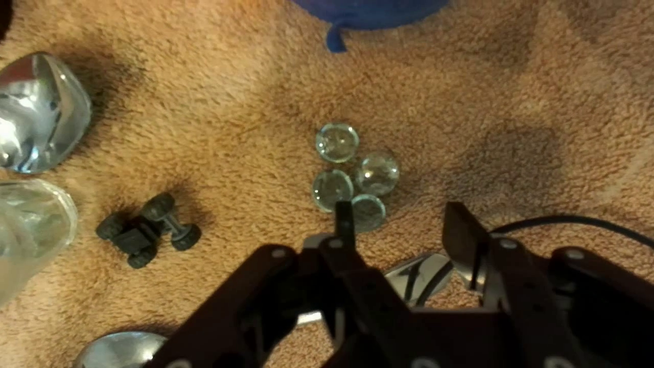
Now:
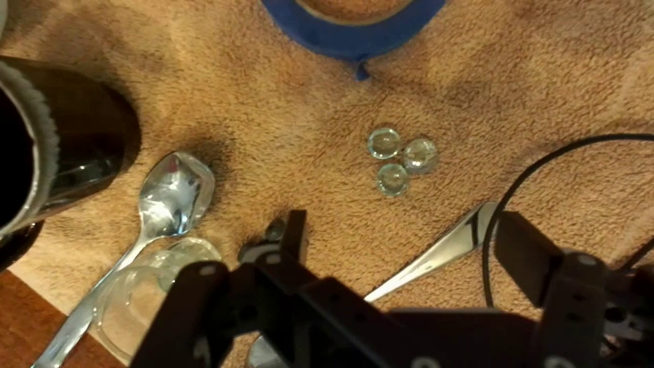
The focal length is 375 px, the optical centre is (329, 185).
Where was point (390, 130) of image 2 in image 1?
[350, 128]
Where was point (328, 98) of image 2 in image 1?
[284, 60]
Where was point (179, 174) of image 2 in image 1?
[37, 86]
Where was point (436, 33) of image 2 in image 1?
[442, 27]
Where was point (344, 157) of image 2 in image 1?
[281, 143]
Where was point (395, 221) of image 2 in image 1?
hidden
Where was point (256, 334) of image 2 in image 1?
[98, 333]
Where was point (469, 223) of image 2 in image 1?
[406, 273]
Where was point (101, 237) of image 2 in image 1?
out of view
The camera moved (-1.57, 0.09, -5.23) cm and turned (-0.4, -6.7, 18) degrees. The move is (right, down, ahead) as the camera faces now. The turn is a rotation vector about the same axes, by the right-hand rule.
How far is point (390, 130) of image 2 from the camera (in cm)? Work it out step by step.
Same point in image 1: (350, 128)
Lens distortion: small
With the camera's turn undone = (350, 128) rotated by (0.4, 6.7, -18) degrees = (374, 114)
Shift in x = 374 - 390 = -16 px
Pixels from centre = 374 - 329 = 45 px
Depth = (focal length * move right - pixels from centre * move ahead) / shift = (375 * (-1.57) - 45 * (-5.23)) / (-16) = (-588.75 - (-235.35)) / (-16) = -353.4 / (-16) = 22.1 cm
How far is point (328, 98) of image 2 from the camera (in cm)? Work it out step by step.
Same point in image 1: (284, 60)
Lens distortion: small
With the camera's turn undone = (284, 60) rotated by (0.4, 6.7, -18) degrees = (291, 72)
Shift in x = 291 - 328 = -37 px
Pixels from centre = 291 - 329 = -38 px
Depth = (focal length * move right - pixels from centre * move ahead) / shift = (375 * (-1.57) - (-38) * (-5.23)) / (-37) = (-588.75 - 198.74) / (-37) = -787.49 / (-37) = 21.3 cm
